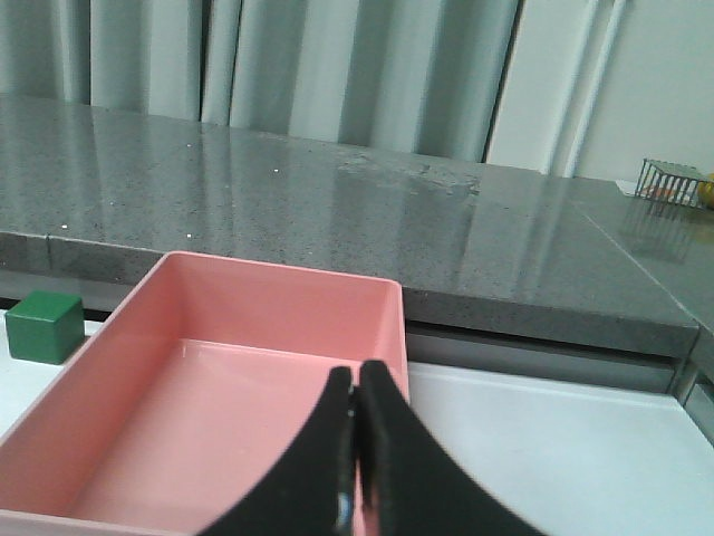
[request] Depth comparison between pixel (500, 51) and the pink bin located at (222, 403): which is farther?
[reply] pixel (500, 51)
